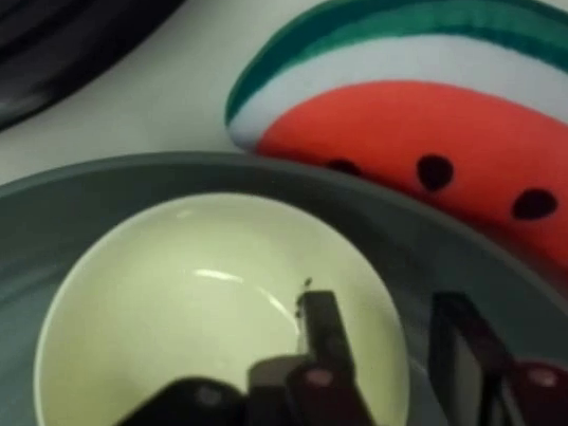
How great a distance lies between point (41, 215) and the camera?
7.21 inches

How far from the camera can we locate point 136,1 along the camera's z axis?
18.0 cm

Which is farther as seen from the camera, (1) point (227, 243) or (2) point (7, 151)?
(2) point (7, 151)

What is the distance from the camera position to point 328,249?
16.4 cm

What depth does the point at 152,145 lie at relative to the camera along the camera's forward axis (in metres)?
0.210

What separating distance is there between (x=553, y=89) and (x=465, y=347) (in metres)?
0.058

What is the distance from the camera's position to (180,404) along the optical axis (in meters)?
0.116

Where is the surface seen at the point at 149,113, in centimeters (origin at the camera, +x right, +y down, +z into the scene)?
(-3.7, -2.7, 20.9)

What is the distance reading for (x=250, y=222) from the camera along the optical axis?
167 millimetres

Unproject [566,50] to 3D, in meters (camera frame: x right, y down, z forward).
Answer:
(0.058, -0.034, 0.166)

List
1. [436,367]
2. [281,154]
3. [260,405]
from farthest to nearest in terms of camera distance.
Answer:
[281,154] → [436,367] → [260,405]

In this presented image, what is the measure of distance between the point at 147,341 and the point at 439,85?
8.6 cm

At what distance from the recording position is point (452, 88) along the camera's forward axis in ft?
0.547

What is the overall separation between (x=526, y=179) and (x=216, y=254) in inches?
2.73

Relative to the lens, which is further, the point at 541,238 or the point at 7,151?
the point at 7,151

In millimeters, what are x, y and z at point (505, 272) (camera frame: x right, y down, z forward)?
(47, 13, 167)

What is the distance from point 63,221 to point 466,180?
0.094 m

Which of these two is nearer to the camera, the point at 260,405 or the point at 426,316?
the point at 260,405

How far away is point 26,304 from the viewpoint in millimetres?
197

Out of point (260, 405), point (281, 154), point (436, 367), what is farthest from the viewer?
point (281, 154)

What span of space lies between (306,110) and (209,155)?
0.026 m

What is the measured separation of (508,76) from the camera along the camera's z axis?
0.165 metres

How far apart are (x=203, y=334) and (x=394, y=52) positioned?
7.6cm
